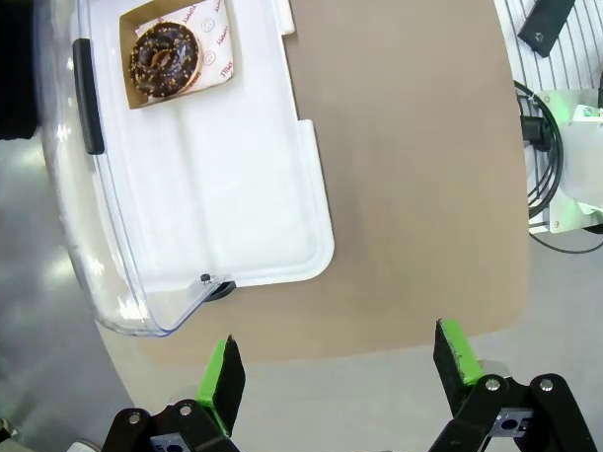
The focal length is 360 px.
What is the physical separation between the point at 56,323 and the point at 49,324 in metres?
0.082

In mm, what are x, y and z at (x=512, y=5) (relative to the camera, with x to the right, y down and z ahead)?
(341, -361, 429)

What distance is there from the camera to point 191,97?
0.398 meters

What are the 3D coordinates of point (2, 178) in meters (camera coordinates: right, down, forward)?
(-1.711, -0.284, 1.522)

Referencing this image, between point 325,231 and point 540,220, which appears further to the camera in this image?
point 540,220

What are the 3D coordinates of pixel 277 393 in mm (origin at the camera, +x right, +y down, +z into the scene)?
(-94, 654, 1296)

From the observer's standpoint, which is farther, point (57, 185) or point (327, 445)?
point (327, 445)

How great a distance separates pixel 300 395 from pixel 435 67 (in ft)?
4.125

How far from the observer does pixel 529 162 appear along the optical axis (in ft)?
1.566

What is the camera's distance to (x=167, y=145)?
418mm

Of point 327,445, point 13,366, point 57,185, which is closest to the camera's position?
point 57,185

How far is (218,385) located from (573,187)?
22.54 inches

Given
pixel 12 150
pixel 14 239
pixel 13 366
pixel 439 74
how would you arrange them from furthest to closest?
pixel 13 366 > pixel 14 239 > pixel 12 150 > pixel 439 74

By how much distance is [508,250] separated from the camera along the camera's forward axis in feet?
1.301

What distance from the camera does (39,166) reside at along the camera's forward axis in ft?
4.809

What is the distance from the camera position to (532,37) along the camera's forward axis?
0.425 metres

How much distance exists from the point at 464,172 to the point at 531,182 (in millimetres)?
207

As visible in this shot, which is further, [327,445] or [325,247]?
[327,445]

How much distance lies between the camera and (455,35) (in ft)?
1.120

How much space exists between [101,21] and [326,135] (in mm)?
358

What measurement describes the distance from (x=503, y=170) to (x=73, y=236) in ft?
1.500

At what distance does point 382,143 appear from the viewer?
1.271 ft

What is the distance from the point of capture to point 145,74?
1.206 feet
